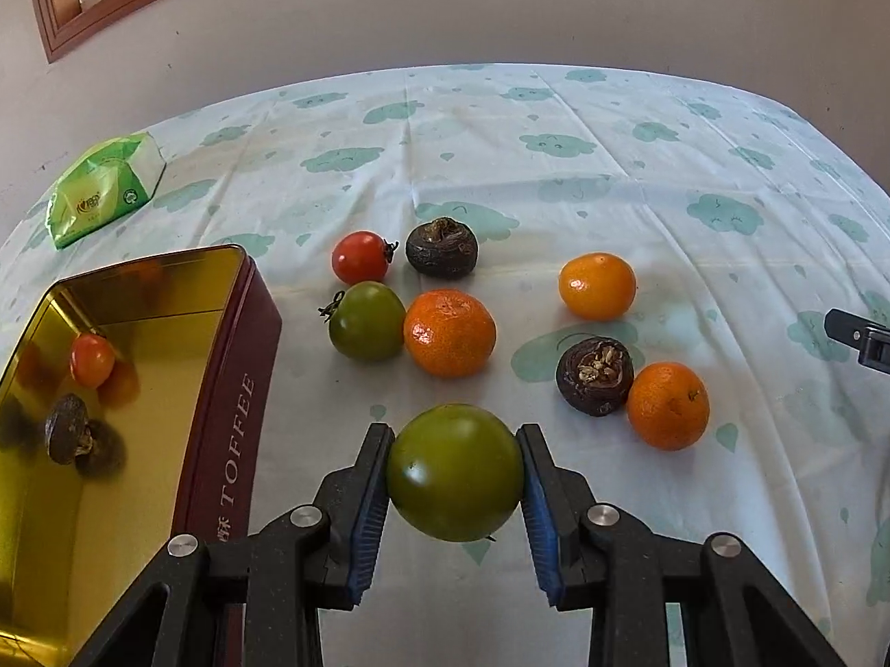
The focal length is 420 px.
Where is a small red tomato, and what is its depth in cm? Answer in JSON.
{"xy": [361, 256], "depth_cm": 21.8}
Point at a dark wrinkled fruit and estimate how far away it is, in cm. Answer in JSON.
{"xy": [596, 368], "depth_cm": 16.9}
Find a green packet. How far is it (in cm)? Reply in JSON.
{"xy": [113, 179], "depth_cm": 28.5}
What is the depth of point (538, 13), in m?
0.600
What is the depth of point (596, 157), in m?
0.322
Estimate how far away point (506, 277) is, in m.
0.233
